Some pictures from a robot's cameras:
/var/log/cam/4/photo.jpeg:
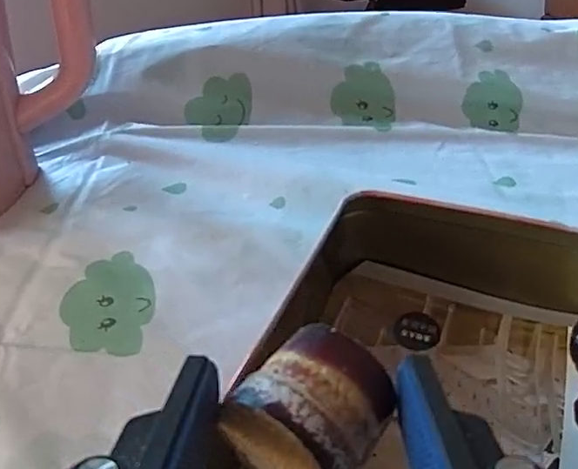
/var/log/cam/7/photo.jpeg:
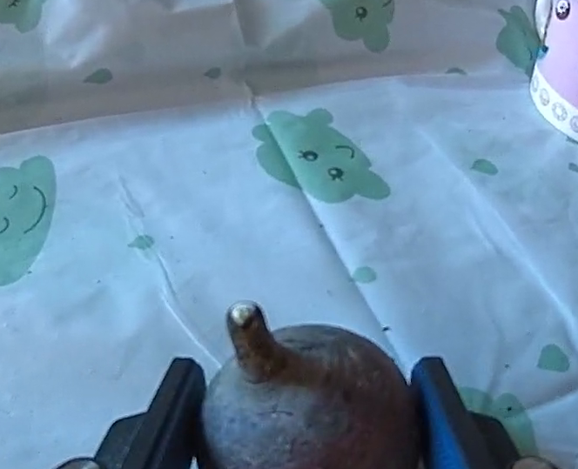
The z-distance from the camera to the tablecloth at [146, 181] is 20.0cm.
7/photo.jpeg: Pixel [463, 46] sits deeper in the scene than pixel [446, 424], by 19.4cm.
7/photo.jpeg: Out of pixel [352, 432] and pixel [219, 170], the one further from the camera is pixel [219, 170].
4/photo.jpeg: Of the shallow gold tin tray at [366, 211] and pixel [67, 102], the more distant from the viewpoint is pixel [67, 102].
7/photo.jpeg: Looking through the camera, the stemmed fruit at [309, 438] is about 8.9cm away.
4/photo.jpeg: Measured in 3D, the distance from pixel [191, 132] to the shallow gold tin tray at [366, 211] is 16.6cm.
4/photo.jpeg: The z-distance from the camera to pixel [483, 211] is 19.1cm.
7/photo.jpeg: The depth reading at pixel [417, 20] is 27.3cm.
